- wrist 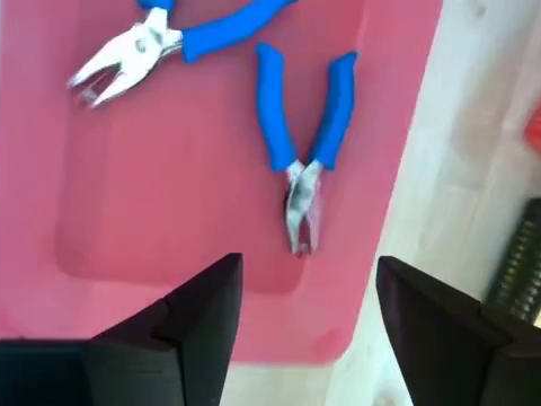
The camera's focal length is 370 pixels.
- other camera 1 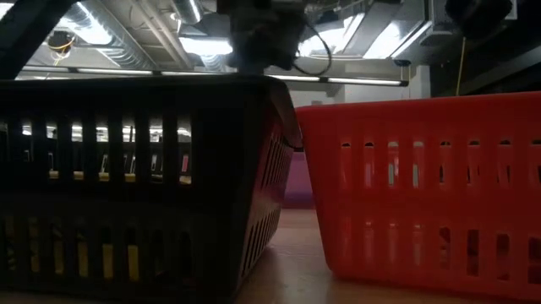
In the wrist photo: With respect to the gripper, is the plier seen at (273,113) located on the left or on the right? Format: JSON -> {"result": "left"}
